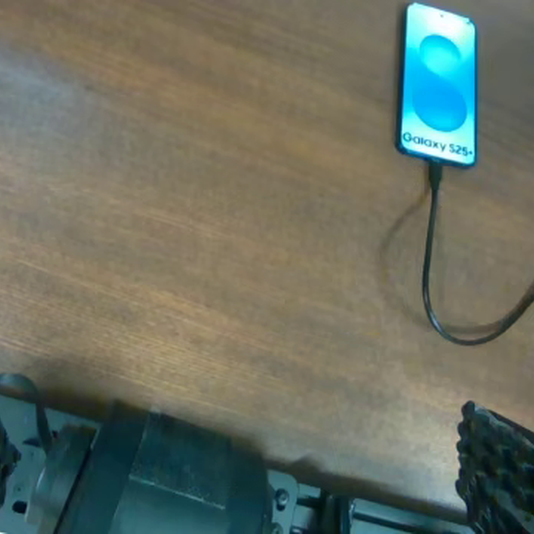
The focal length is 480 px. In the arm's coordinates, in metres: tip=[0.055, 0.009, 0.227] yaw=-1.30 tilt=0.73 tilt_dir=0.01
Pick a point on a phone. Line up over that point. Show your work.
Phone: at (436, 135)
Where the gripper would land: (151, 402)
Error right in the image ≈ 0.233 m
Error up in the image ≈ 0.228 m
Image right, in the arm's axes = (cos(yaw), sin(yaw)) = (cos(-1.30), sin(-1.30)) = (0.267, -0.964)
Image up, in the arm's axes = (-sin(yaw), cos(yaw)) = (0.964, 0.267)
Move = error right × image right + error up × image up = 0.233 × (0.267, -0.964) + 0.228 × (0.964, 0.267) = (0.282, -0.164) m
Goal = tip + move = (0.055, 0.009) + (0.282, -0.164) = (0.337, -0.155) m
Distance to move = √(0.282² + (-0.164)²) = 0.326 m
Already lined up (within 0.02 m)? 0.326 ≥ 0.02, so no
